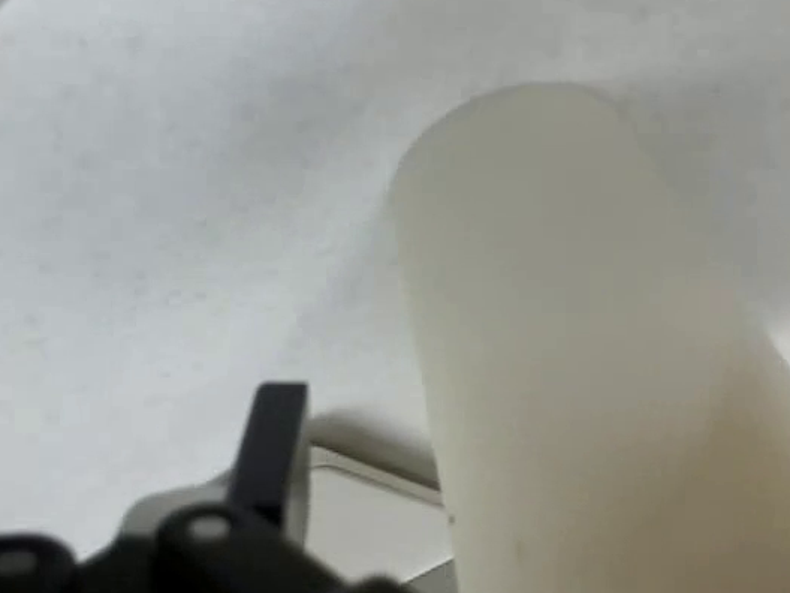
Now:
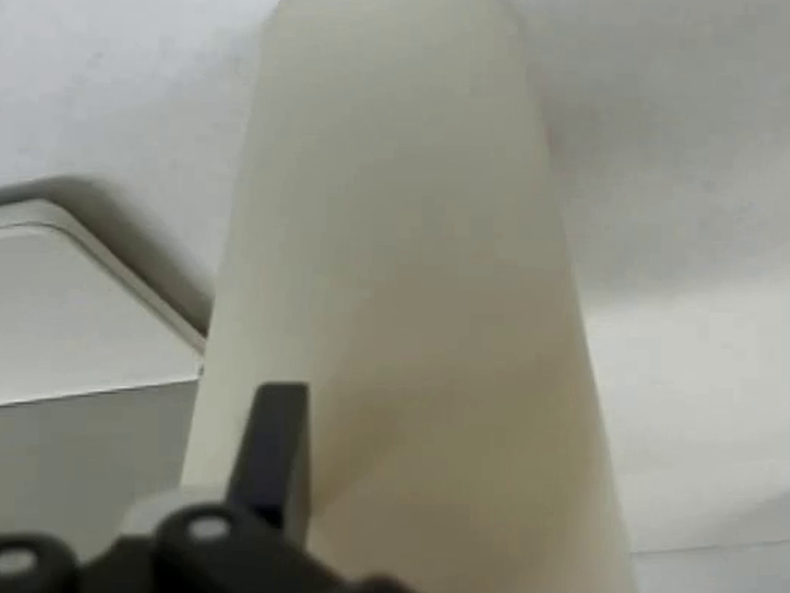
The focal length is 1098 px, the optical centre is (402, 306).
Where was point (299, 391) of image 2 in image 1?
on the gripper
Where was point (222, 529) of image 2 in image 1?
on the gripper
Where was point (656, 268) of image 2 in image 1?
out of view
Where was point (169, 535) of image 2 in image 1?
on the gripper
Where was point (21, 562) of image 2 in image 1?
on the gripper
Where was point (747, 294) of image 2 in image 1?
out of view
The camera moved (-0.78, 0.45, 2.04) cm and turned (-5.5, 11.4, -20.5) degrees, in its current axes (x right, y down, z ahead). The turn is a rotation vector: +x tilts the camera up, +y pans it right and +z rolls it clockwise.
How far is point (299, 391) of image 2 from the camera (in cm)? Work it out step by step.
In image 1: it moves with the camera, so can't triangulate
Depth by eye: about 15.0 cm
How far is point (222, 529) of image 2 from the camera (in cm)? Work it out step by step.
In image 1: it moves with the camera, so can't triangulate
Depth by eye: about 11.5 cm
